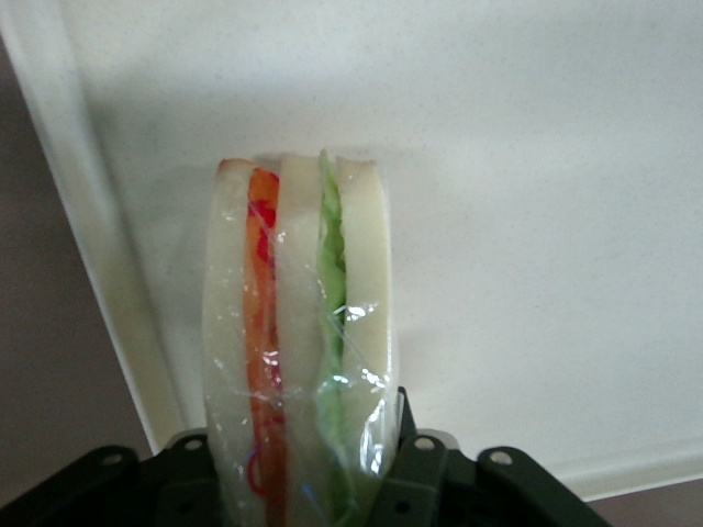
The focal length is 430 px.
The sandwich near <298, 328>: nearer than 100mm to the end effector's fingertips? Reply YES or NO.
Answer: YES
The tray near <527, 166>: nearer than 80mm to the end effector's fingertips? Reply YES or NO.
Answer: NO
